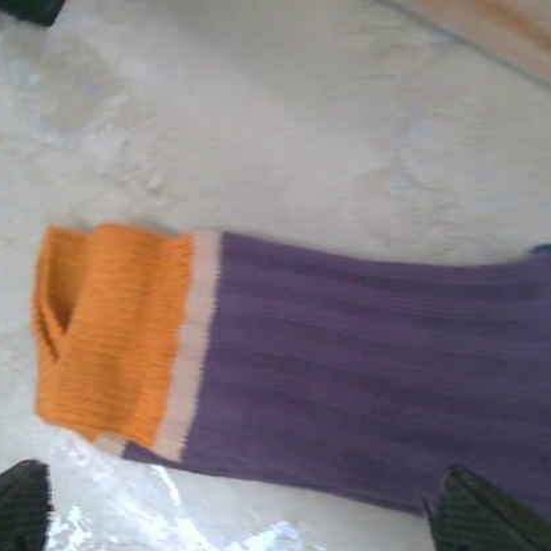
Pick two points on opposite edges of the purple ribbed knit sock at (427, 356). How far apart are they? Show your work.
Actual size ≈ 8.5 cm
Edge pixels: (395, 506), (447, 266)
Apparent size = sqrt((447 - 395)^2 + (506 - 266)^2) = 246 px
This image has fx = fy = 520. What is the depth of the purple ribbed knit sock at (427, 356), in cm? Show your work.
Distance from the camera = focal length * actual size / apparent size = 520 * 8.5 / 246 = 18.0 cm
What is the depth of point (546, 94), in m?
0.195
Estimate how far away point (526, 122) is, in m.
0.195
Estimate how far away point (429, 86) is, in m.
0.204
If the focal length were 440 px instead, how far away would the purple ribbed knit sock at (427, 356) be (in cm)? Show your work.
Distance from the camera = focal length * actual size / apparent size = 440 * 8.5 / 246 = 15.2 cm
